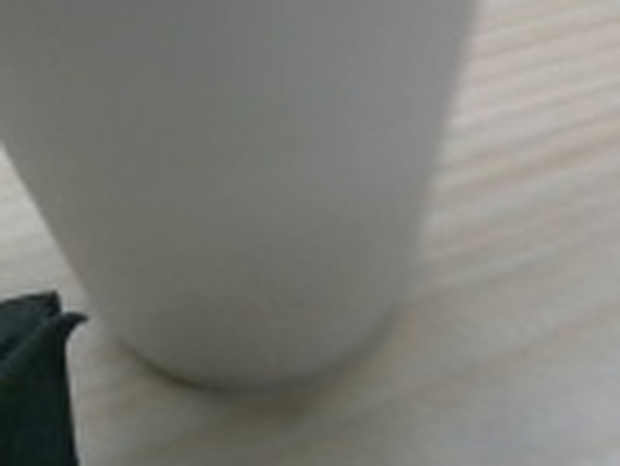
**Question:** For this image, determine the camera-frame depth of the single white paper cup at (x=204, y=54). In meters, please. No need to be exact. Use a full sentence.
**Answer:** Looking through the camera, the single white paper cup at (x=204, y=54) is about 0.10 meters away.

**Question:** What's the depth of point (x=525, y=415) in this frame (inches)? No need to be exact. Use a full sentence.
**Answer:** Point (x=525, y=415) lies at roughly 6 inches from the camera.

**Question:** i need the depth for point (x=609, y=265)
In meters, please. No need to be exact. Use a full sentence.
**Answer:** The distance from the camera to point (x=609, y=265) is 0.18 meters.

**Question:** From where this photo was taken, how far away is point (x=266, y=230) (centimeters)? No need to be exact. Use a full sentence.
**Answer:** Seen from the camera, point (x=266, y=230) lies at a depth of 13 centimeters.

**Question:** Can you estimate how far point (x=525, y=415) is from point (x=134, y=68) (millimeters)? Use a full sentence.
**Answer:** distance from point (x=134, y=68) to point (x=525, y=415) is roughly 94 millimeters

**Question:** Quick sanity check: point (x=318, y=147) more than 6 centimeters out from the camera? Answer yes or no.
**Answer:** yes

